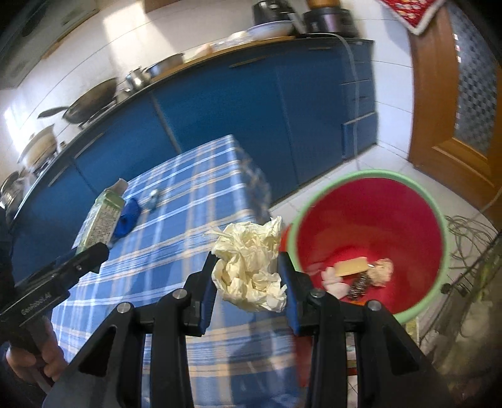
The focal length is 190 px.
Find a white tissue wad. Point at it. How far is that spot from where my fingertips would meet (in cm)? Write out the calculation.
Where the fingertips would meet: pixel (250, 260), depth ≈ 12.9 cm
White tissue wad: pixel (246, 278), depth ≈ 10.4 cm
Ahead = object depth - fingertip depth = 10.4 - 12.9 = -2.5 cm
Right of the fingertips ≈ -0.2 cm
Down from the fingertips ≈ 0.3 cm
Straight-line distance = sqrt(ahead^2 + right^2 + down^2) = sqrt((-2.5)^2 + (-0.2)^2 + 0.3^2) = 2.5 cm
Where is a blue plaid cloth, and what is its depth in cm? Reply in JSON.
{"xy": [241, 363], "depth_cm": 13.4}
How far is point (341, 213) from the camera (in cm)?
33.4
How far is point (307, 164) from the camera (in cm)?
98.7
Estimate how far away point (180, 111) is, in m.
0.590
